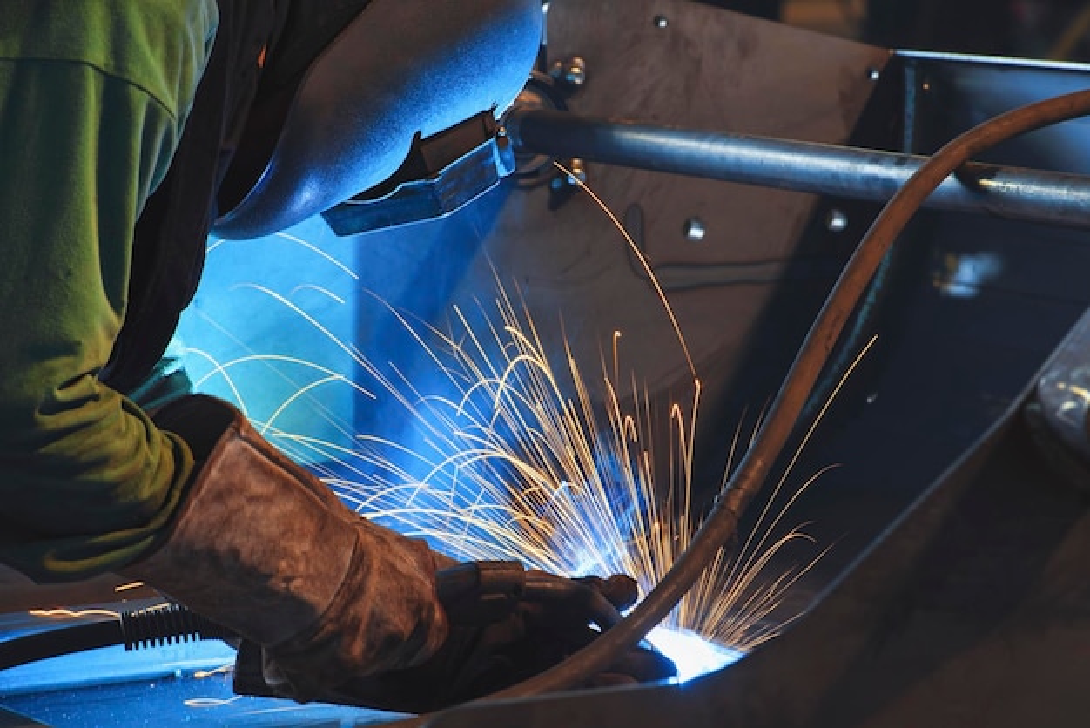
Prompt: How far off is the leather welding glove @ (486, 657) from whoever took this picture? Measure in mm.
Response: 1510 mm

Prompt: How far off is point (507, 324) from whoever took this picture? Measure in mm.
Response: 2027 mm

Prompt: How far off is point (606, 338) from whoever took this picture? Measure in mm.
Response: 2057 mm

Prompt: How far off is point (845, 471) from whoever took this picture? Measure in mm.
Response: 2053 mm

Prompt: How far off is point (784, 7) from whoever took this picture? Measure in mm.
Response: 2049 mm

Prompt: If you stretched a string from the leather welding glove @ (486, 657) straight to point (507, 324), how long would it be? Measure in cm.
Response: 56.8 cm

